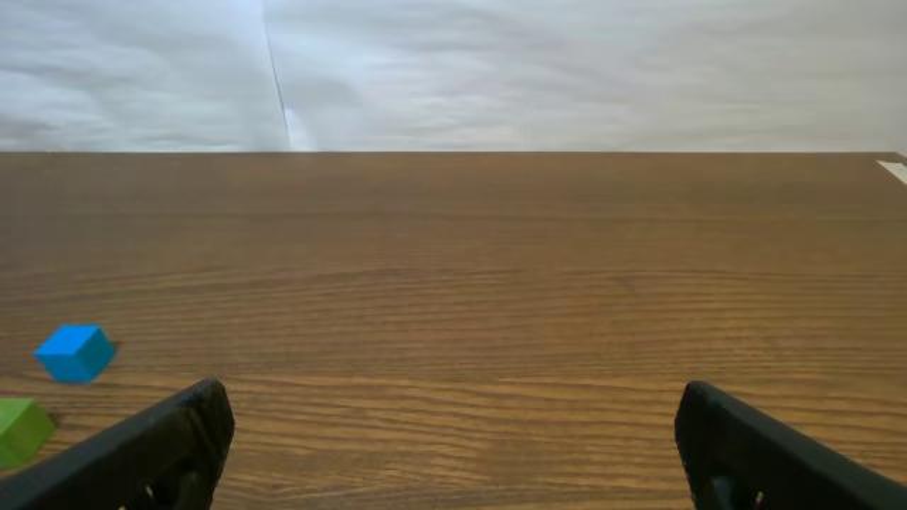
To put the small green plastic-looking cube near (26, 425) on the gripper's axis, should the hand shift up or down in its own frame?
down

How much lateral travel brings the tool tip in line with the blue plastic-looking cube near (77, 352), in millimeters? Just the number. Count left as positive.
243

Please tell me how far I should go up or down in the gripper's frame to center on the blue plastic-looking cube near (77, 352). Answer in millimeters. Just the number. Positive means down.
118

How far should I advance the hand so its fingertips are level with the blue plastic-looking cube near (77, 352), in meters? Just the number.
0.155

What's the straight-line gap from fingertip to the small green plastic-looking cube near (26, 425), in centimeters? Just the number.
28.9

